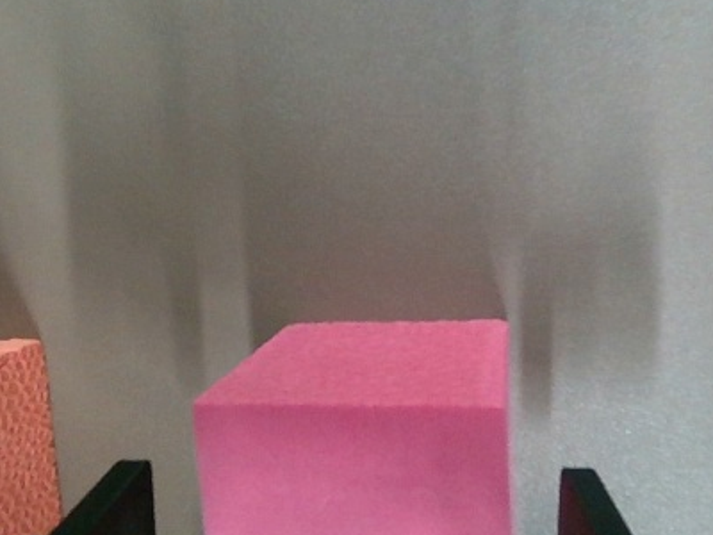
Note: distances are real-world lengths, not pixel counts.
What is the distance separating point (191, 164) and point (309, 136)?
34 mm

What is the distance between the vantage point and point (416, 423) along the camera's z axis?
11.9 cm

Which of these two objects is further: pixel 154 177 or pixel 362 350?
pixel 154 177

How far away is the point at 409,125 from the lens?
0.18 m

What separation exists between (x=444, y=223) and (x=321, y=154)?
37 millimetres

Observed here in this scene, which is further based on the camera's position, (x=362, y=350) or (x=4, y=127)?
(x=4, y=127)

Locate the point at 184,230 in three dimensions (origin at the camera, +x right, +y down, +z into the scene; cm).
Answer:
(-4.7, -1.0, 19.4)

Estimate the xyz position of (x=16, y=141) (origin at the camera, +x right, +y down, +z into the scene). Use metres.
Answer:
(-0.096, -0.036, 0.201)

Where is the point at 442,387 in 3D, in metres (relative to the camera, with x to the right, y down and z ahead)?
(0.016, 0.022, 0.128)

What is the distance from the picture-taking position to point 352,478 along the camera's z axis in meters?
0.12

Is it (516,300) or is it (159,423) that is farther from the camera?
(159,423)

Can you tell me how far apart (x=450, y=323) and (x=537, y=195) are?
0.04 meters

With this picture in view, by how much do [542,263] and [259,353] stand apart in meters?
0.07

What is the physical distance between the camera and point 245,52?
0.18 metres

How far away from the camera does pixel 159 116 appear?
0.19 meters

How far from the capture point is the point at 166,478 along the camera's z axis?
0.21 meters

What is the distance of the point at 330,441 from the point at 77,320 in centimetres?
11.3

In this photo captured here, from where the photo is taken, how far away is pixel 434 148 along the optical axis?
6.93 inches

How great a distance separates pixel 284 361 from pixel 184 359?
5.6 centimetres

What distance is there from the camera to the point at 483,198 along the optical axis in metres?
0.17

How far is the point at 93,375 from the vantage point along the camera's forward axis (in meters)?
0.21
